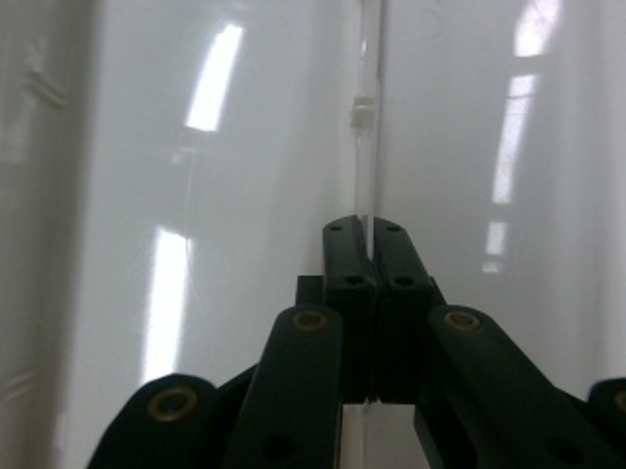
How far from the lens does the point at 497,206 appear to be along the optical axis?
172 millimetres

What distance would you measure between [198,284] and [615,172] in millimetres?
176

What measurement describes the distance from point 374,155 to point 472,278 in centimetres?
6.3

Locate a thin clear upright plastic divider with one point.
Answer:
[370, 118]

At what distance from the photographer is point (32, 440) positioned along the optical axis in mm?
164

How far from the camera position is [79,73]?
174mm

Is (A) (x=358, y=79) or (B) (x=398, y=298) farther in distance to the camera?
(A) (x=358, y=79)

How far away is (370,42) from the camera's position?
6.92 inches

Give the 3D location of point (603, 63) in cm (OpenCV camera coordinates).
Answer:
(12.2, -7.2, 17.5)

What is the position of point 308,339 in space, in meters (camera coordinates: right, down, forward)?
(-0.001, 0.017, 0.069)

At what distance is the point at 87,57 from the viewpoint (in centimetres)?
17.5

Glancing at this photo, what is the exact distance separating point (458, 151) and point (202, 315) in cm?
12.3

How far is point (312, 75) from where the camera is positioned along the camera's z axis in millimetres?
175

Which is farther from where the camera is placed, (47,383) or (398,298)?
(47,383)

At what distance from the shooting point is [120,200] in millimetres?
172

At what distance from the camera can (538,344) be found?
168 millimetres

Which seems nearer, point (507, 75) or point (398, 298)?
point (398, 298)

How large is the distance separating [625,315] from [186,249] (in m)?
0.179
